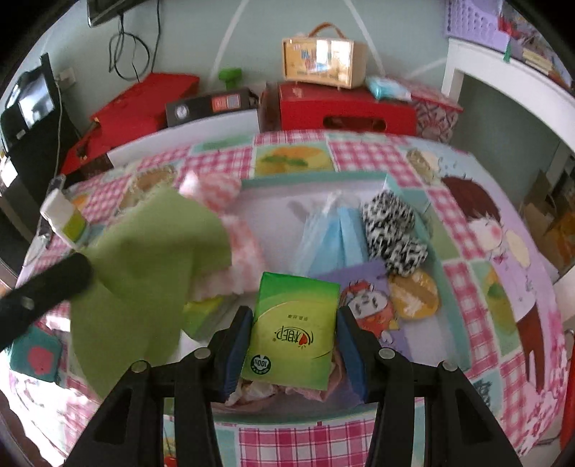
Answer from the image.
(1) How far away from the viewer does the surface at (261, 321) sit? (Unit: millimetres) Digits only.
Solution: 110
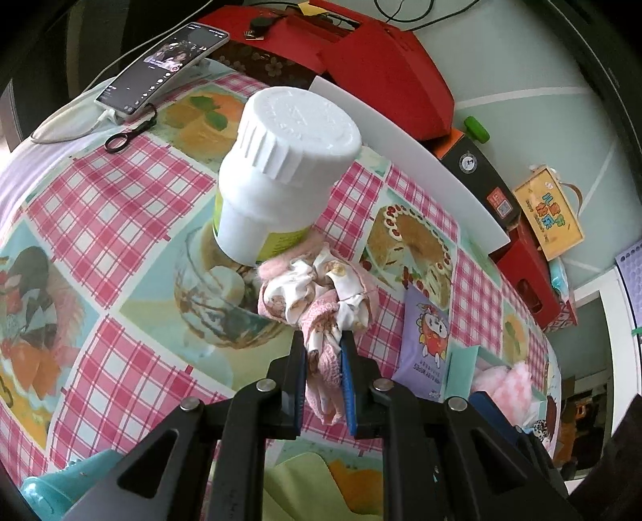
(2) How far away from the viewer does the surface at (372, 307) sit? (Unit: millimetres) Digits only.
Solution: 126
